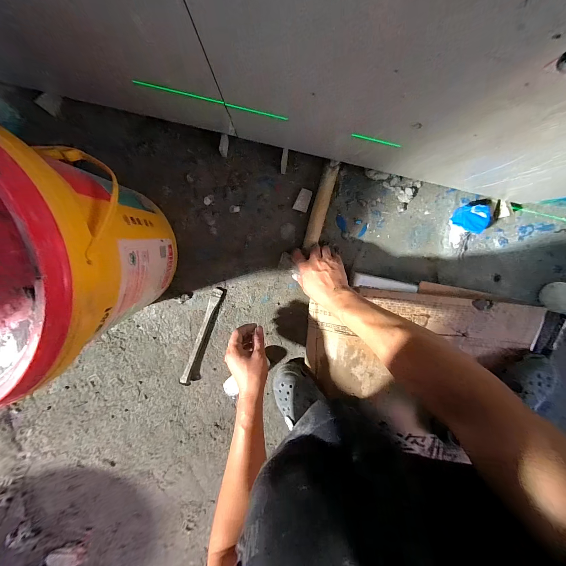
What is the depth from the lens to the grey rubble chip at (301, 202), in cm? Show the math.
Edges: (306, 188), (298, 211)
Physical size parallel to the image plane ≈ 5.2 cm
Apparent size = √((306 - 298)² + (211 - 188)²) = 24 px
Focal length ≈ 250 px
Depth = focal length × physical size / apparent size = 250 × 5.2 / 24 = 54.2 cm
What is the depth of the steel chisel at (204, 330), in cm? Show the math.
Edges: (219, 287), (184, 385)
Physical size parallel to the image plane ≈ 24.4 cm
Apparent size = √((219 - 184)² + (385 - 287)²) = 104 px
Depth = focal length × physical size / apparent size = 250 × 24.4 / 104 = 58.7 cm
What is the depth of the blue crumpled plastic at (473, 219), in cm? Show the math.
Edges: (450, 219), (491, 219)
Physical size parallel to the image plane ≈ 8.8 cm
Apparent size = 491 - 450 = 41 px
Depth = focal length × physical size / apparent size = 250 × 8.8 / 41 = 53.7 cm
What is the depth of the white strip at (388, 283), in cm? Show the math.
Edges: (352, 279), (417, 285)
Physical size parallel to the image plane ≈ 13.8 cm
Apparent size = √((417 - 352)² + (285 - 279)²) = 65 px
Depth = focal length × physical size / apparent size = 250 × 13.8 / 65 = 53.1 cm
